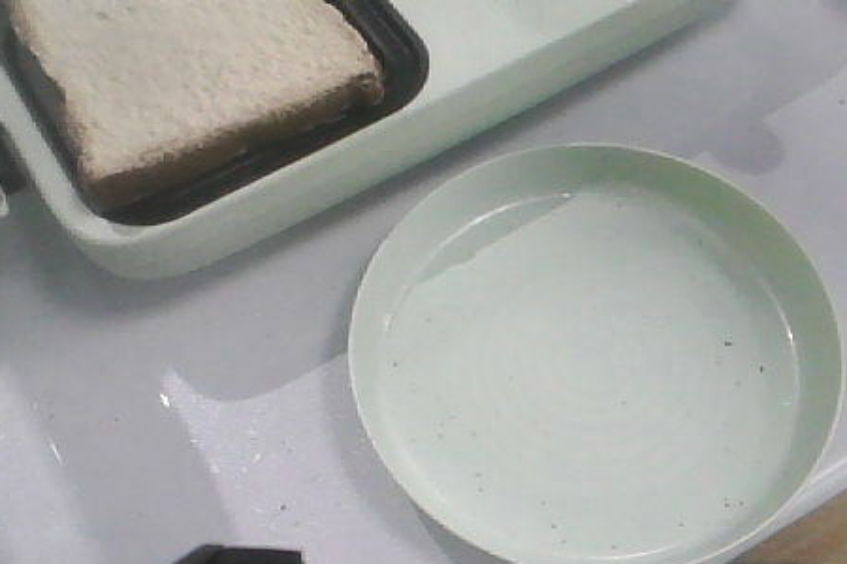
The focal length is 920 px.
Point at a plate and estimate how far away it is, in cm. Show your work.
Location: (599, 358)
Edge pixels: (350, 334), (840, 388)
Size in the image = sqrt((840 - 350)^2 + (388 - 334)^2) = 493 px
True size ≈ 18.4 cm
Distance from the camera = focal length * true size / size in the image = 920 * 18.4 / 493 = 34.3 cm
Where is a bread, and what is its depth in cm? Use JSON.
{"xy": [172, 85], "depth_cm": 32.5}
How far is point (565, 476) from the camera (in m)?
0.339
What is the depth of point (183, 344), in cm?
36.5
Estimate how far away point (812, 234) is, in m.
0.393
